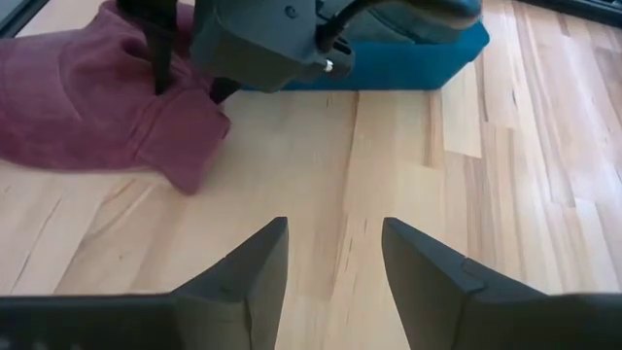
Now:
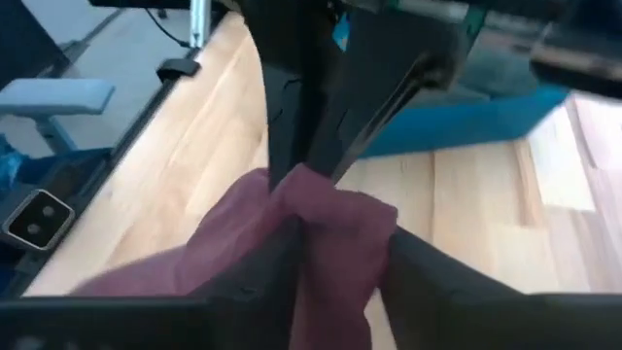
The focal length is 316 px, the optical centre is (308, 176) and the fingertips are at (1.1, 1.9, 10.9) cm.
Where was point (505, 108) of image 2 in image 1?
[427, 56]
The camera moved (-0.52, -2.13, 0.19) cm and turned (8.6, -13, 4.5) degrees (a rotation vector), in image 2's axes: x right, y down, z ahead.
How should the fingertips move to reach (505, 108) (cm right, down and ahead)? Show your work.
Match in image 1: (427, 56)
Lens distortion: small
Corrected for the turn = (427, 56) rotated by (-8.6, 13, -4.5) degrees = (500, 85)
Disparity in y = 85 - 108 = -23 px
Pixels from centre = 85 - 176 = -91 px
Depth = (focal length * move down - pixels from centre * move ahead) / disparity = (316 * (-2.13) - (-91) * 0.19) / (-23) = (-673.08 - (-17.29)) / (-23) = -655.79 / (-23) = 28.5 cm
Right of the camera ~ 18.1 cm
Down from the camera ~ -6.3 cm
From the fingertips = (right, down, depth) - fingertips = (18.1, -6.3, 28.5) - (1.1, 1.9, 10.9) = (17.0, -8.2, 17.6) cm
Between the fingers? no
